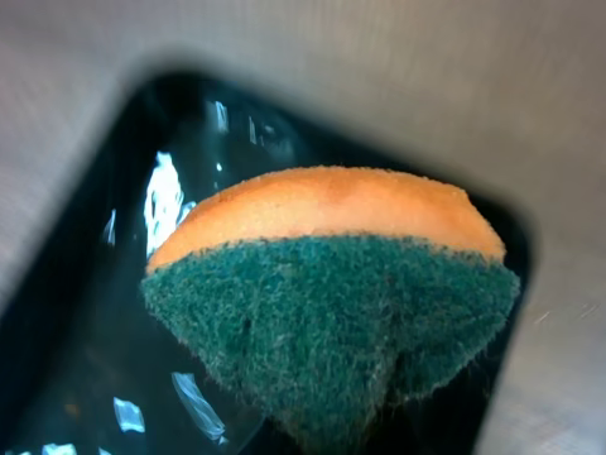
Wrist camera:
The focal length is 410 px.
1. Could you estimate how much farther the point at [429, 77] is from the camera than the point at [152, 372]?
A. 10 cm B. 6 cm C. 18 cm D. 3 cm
D
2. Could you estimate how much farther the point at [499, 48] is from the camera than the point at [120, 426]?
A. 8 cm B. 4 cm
B
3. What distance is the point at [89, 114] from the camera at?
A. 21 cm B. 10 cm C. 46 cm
A
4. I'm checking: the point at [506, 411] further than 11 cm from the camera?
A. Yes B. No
A
